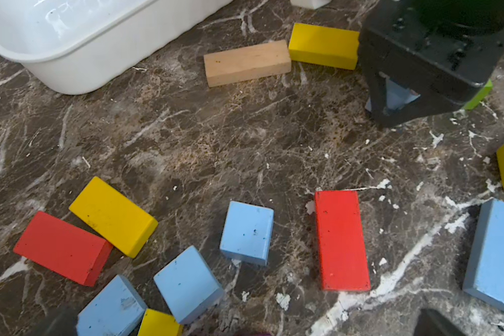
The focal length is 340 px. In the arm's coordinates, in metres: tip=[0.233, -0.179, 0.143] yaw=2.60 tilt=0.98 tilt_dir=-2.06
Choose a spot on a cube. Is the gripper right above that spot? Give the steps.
Cube: pixel (246, 233)
Spot straight below the gripper: (262, 331)
Gap right in the image: about -0.008 m
Gap up in the image: about 0.051 m
Image right, in the arm's axes = (cos(yaw), sin(yaw)) = (cos(2.60), sin(2.60)) = (-0.857, 0.516)
Image up, in the arm's axes = (-sin(yaw), cos(yaw)) = (-0.516, -0.857)
Move = gap right * image right + gap up * image up = -0.008 * (-0.857, 0.516) + 0.051 * (-0.516, -0.857) = (-0.019, -0.048) m
Goal = tip + move = (0.233, -0.179) + (-0.019, -0.048) = (0.214, -0.227) m
Length of the move = sqrt((-0.019)^2 + (-0.048)^2) = 0.052 m
Lined up (within 0.02 m)? 0.052 >= 0.02, so no
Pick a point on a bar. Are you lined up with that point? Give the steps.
Bar: pixel (103, 326)
Spot straight below the gripper: (262, 331)
Gap right in the image: about -0.099 m
Gap up in the image: about 0.004 m
Image right, in the arm's axes = (cos(yaw), sin(yaw)) = (cos(2.60), sin(2.60)) = (-0.857, 0.516)
Image up, in the arm's axes = (-sin(yaw), cos(yaw)) = (-0.516, -0.857)
Move = gap right * image right + gap up * image up = -0.099 * (-0.857, 0.516) + 0.004 * (-0.516, -0.857) = (0.083, -0.055) m
Goal = tip + move = (0.233, -0.179) + (0.083, -0.055) = (0.316, -0.234) m
Length of the move = sqrt(0.083^2 + (-0.055)^2) = 0.100 m
Lined up (within 0.02 m)? 0.100 >= 0.02, so no
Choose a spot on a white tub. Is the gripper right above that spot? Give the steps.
White tub: pixel (105, 63)
Spot straight below the gripper: (262, 331)
Gap right in the image: about -0.127 m
Gap up in the image: about 0.187 m
Image right, in the arm's axes = (cos(yaw), sin(yaw)) = (cos(2.60), sin(2.60)) = (-0.857, 0.516)
Image up, in the arm's axes = (-sin(yaw), cos(yaw)) = (-0.516, -0.857)
Move = gap right * image right + gap up * image up = -0.127 * (-0.857, 0.516) + 0.187 * (-0.516, -0.857) = (0.012, -0.226) m
Goal = tip + move = (0.233, -0.179) + (0.012, -0.226) = (0.245, -0.405) m
Length of the move = sqrt(0.012^2 + (-0.226)^2) = 0.226 m
Lined up (within 0.02 m)? 0.226 >= 0.02, so no
